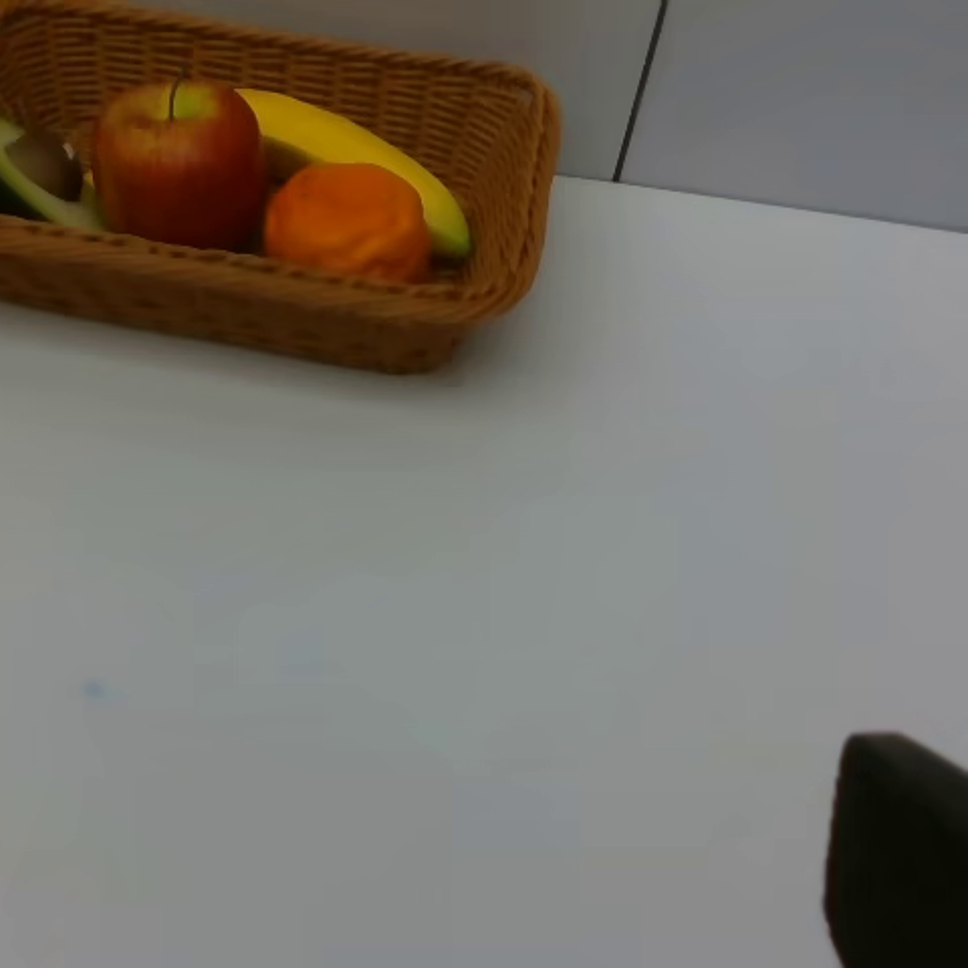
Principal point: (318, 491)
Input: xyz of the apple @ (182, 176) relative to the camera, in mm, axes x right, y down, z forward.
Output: -59, -137, 527
